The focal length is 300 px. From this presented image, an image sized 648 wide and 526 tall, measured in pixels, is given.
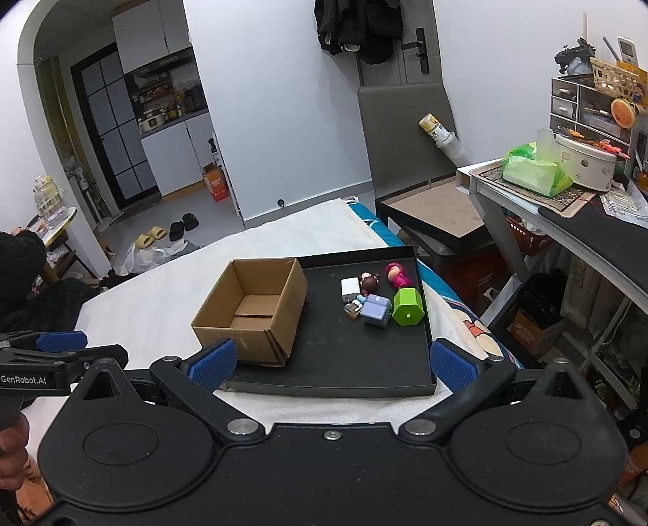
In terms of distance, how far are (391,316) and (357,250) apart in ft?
0.60

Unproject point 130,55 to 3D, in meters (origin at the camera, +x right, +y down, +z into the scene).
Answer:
(-1.854, -1.942, 1.765)

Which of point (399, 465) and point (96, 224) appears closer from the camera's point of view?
point (399, 465)

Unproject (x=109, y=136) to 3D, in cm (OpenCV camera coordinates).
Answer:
(-243.2, -143.2, 238.1)

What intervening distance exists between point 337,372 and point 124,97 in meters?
3.43

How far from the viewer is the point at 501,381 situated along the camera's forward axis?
7.2 cm

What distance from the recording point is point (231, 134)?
1.50 m

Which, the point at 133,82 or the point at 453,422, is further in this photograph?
the point at 133,82

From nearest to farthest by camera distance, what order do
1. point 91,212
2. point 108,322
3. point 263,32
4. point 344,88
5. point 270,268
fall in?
point 270,268 < point 108,322 < point 263,32 < point 344,88 < point 91,212

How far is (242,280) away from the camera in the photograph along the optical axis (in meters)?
0.63

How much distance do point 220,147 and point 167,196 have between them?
1.45 m

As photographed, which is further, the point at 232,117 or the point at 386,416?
the point at 232,117

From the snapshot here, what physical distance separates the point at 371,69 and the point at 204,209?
1613 mm

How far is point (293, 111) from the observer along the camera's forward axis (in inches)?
60.76

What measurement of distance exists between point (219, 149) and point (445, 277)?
1.40 meters

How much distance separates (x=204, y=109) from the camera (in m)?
2.33

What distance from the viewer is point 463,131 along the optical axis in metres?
0.97

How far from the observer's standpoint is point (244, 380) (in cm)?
47.2

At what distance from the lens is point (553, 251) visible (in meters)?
0.71

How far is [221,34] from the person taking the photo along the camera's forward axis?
45.20 inches

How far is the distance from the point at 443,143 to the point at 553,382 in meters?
1.04

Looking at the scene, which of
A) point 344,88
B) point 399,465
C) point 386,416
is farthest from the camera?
point 344,88

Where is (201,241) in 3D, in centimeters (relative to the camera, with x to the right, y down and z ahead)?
(-85.7, -17.0, 183.7)
